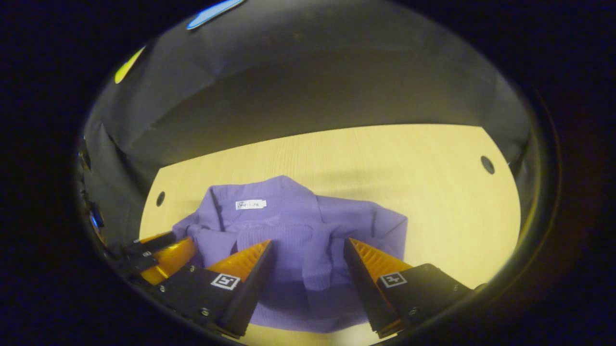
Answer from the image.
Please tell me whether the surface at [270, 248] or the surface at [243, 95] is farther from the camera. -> the surface at [243, 95]
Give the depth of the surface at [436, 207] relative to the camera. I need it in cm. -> 17.6 cm
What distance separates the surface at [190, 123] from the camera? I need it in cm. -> 26.9 cm
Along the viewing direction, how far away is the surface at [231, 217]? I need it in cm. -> 23.1 cm
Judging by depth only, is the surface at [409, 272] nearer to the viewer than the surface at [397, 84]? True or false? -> true
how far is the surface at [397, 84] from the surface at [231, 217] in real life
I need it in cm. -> 40.2 cm
